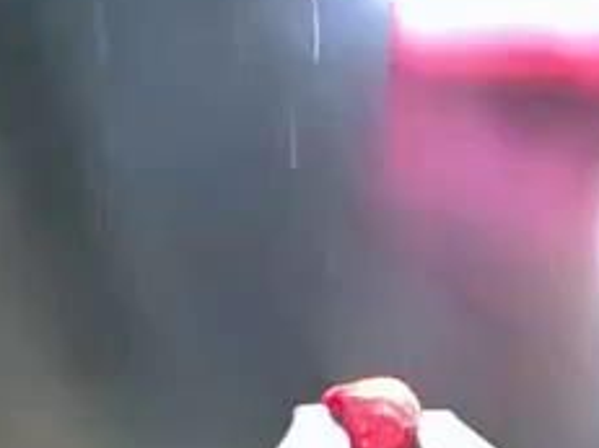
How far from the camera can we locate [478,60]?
37.2 cm

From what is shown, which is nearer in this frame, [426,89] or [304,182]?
[304,182]

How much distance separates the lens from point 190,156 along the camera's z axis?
323 mm

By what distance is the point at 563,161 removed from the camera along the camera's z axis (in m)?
0.33

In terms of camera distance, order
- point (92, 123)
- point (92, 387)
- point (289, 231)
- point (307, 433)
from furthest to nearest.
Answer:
point (92, 123) → point (289, 231) → point (92, 387) → point (307, 433)

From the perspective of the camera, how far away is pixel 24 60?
0.36 meters

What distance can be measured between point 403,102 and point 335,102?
0.03 meters

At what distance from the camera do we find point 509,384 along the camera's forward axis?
25.9 cm

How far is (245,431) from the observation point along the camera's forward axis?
24.4 centimetres

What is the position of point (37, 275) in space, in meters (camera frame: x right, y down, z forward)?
(-0.087, 0.018, 0.281)

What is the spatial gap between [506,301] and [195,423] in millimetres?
112

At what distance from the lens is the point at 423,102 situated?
350 millimetres

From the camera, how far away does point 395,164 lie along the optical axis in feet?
1.06

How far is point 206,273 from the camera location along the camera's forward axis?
0.28 m

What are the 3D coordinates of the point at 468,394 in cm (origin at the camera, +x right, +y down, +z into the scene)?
(5.2, 5.3, 25.6)

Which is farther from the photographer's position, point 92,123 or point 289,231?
point 92,123

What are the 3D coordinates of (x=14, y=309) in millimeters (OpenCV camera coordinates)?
(-92, 28, 272)

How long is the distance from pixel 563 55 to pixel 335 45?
10.0 centimetres

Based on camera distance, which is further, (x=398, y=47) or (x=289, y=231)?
(x=398, y=47)

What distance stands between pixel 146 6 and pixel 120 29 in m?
0.02

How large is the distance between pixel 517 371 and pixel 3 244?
177mm

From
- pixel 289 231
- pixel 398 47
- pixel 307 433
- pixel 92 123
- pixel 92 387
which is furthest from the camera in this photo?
pixel 398 47

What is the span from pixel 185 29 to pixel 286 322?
0.17 meters
